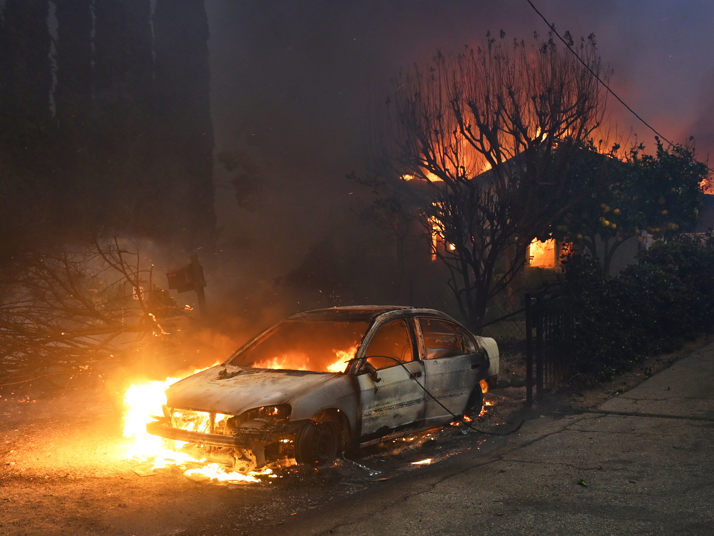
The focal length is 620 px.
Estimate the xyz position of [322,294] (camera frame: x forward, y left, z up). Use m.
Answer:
(22.61, 1.26, -0.97)

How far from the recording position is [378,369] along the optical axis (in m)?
5.81

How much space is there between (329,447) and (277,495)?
713 mm

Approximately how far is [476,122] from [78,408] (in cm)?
1073

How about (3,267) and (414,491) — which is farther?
(3,267)

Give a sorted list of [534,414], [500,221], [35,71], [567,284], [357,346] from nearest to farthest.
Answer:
1. [357,346]
2. [534,414]
3. [567,284]
4. [500,221]
5. [35,71]

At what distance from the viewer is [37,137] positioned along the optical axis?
22.3 metres

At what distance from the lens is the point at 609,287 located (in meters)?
9.64

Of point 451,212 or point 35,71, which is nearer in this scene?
point 451,212

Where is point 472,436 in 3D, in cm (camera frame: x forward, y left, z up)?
(659, -122, -178)

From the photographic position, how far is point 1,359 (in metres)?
8.72

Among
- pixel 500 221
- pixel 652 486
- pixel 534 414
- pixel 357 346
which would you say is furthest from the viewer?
pixel 500 221

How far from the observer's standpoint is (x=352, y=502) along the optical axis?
14.6ft

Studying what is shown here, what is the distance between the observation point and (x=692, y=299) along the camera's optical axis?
41.3ft

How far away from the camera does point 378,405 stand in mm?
5671

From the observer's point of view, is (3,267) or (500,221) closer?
(3,267)

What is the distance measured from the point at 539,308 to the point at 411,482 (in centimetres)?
353

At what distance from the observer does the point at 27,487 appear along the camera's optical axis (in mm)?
4779

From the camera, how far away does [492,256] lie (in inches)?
486

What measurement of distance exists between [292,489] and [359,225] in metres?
20.1

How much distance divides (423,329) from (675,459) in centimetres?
355

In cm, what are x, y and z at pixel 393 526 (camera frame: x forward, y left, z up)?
(391, -23, -162)

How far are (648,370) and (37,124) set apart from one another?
2151cm
